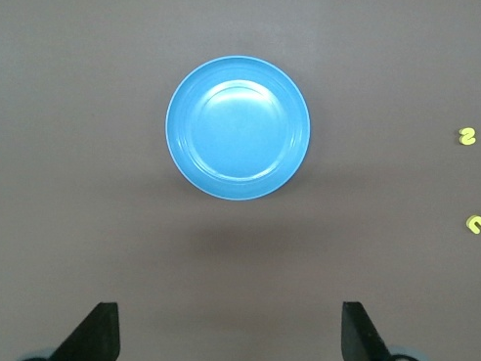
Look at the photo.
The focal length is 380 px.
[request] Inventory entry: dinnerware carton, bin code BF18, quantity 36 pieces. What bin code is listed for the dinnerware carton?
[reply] BF18
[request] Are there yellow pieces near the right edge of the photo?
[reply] Yes, two small yellow pieces are near the right edge.
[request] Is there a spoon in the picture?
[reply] No, there isn't.
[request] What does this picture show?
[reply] A round blue plate sits on a plain grey-brown surface, with two small yellow pieces at the right and dark gripper fingers at the bottom.
[request] Does the robot need to move its hand up or down, as its camera sees things, to point at the blue plate at x=238, y=128?
[reply] up
[request] Going 700 mm along the direction the fingers point: short of the blue plate at x=238, y=128 still? (Y/N)
[reply] N.
